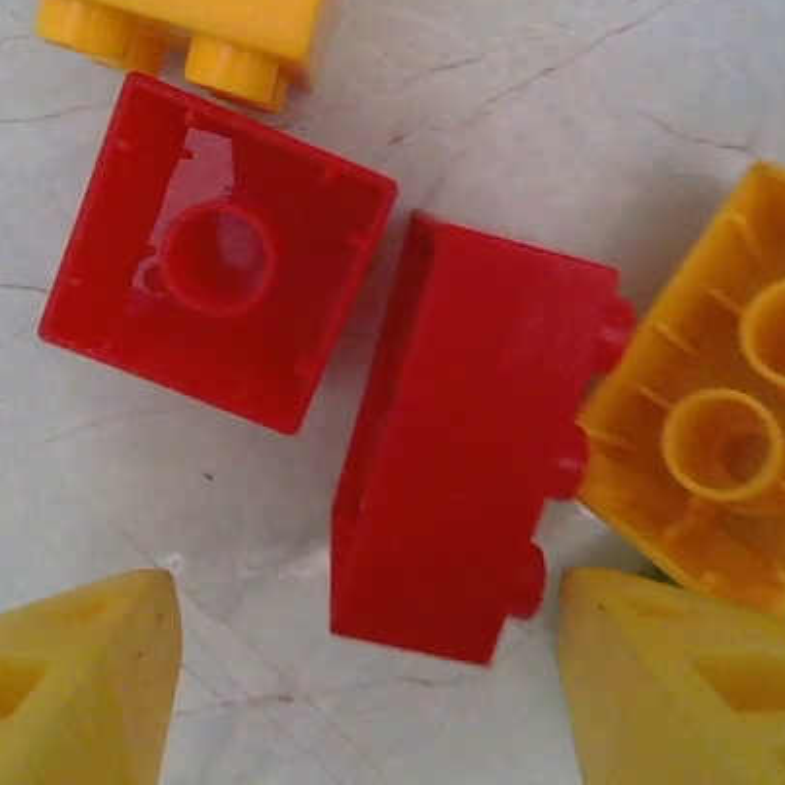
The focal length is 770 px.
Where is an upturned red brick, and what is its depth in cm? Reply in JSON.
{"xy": [217, 269], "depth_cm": 8.8}
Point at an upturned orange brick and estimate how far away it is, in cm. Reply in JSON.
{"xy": [782, 386], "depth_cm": 8.8}
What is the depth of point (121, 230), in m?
0.085
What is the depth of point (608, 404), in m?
0.098
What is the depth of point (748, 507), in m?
0.089
